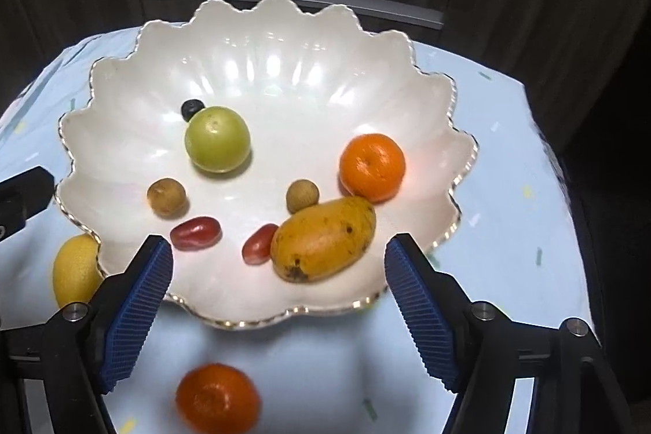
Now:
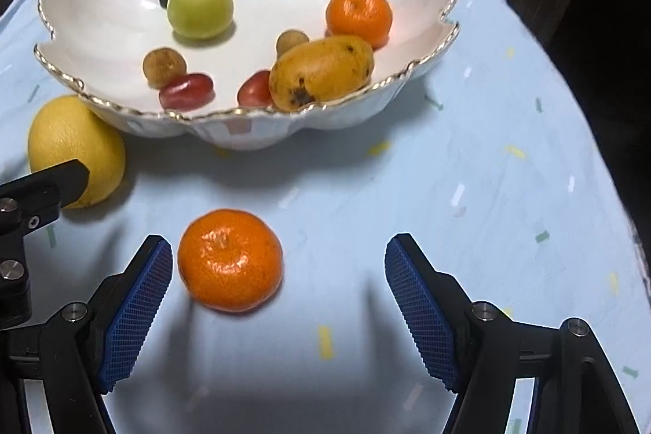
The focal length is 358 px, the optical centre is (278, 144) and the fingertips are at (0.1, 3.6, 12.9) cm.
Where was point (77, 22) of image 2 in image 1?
[98, 141]
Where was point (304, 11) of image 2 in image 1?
[322, 142]
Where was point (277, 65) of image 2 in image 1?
[280, 233]
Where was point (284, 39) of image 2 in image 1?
[294, 191]
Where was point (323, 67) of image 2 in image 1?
[320, 249]
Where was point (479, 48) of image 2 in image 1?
[496, 187]
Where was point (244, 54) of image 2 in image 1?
[257, 196]
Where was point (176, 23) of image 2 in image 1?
[193, 155]
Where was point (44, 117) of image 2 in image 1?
[65, 261]
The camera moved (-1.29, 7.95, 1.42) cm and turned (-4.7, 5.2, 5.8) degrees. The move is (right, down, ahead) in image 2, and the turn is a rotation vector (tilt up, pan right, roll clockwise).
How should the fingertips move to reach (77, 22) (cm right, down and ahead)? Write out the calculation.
Match in image 1: (98, 141)
Lens distortion: too large to triangulate
Depth by eye ~ 21.2 cm
Right of the camera ~ -14.1 cm
Down from the camera ~ -8.5 cm
From the fingertips = (right, down, depth) - fingertips = (-14.1, -8.5, 21.2) - (0.1, 3.6, 12.9) = (-14.2, -12.1, 8.3) cm
Between the fingers? no
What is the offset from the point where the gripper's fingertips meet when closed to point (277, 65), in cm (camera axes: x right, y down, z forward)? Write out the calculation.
Match in image 1: (280, 233)
Lens distortion: small
With the camera's turn undone = (280, 233) rotated by (4.7, -5.2, -5.8) degrees = (255, 204)
Shift in y = 204 - 65 = 139 px
Pixels from centre = 204 - 144 = 60 px
Depth = (focal length * move down - pixels from centre * move ahead) / shift = (358 * 7.95 - 60 * 1.42) / 139 = (2846.1 - 85.2) / 139 = 2760.9 / 139 = 19.9 cm
Right of the camera = (x - centre x) * depth / focal length = (277 - 278) * 19.9 / 358 = -0.1 cm
Down from the camera = (y - centre y) * depth / focal length = (65 - 144) * 19.9 / 358 = -4.4 cm
From the fingertips = (right, down, depth) - fingertips = (-0.1, -4.4, 19.9) - (0.1, 3.6, 12.9) = (-0.2, -8.0, 7.0) cm
Between the fingers? no
